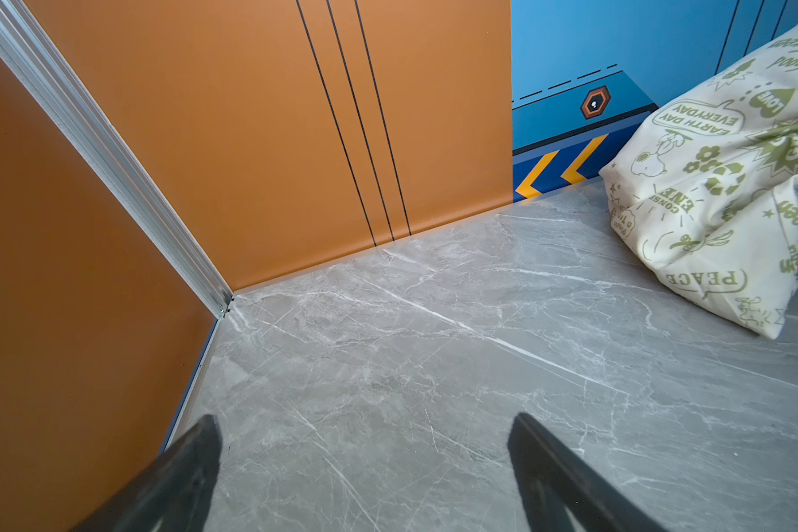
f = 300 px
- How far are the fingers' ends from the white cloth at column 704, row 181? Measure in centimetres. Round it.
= 42
